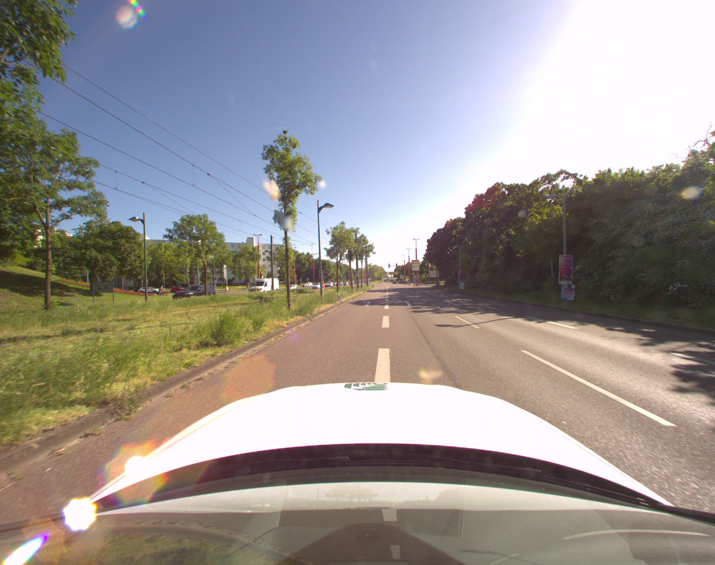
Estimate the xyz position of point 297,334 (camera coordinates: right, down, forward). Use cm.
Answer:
(-191, 155, 784)

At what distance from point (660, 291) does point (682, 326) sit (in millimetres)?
4781

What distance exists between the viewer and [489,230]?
87.4 feet

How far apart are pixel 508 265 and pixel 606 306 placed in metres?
19.5

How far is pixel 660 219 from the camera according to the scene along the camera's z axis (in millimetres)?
14833

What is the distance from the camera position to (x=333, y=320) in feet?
34.8

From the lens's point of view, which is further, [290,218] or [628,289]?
[628,289]

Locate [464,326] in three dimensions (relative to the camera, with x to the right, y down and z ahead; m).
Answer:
(3.45, 1.52, 9.07)

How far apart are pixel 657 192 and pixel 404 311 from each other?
16.9 meters

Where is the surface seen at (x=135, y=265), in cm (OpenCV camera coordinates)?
(-2664, -181, 3136)

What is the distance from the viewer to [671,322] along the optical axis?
861 centimetres

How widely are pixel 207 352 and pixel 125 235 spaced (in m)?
34.5

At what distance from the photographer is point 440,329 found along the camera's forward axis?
8351 mm

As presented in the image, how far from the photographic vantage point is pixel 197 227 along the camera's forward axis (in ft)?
72.5

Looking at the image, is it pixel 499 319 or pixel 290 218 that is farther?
pixel 290 218

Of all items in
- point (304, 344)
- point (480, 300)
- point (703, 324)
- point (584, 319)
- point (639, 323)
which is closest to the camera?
point (304, 344)

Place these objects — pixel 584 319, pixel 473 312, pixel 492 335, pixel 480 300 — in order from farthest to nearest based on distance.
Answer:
pixel 480 300
pixel 473 312
pixel 584 319
pixel 492 335

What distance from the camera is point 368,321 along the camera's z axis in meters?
10.4

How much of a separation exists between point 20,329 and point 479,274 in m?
40.2

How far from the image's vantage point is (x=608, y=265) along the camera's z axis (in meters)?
17.3

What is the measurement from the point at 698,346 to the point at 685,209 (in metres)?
12.3

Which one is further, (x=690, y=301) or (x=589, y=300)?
(x=589, y=300)

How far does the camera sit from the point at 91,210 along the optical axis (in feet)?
46.9
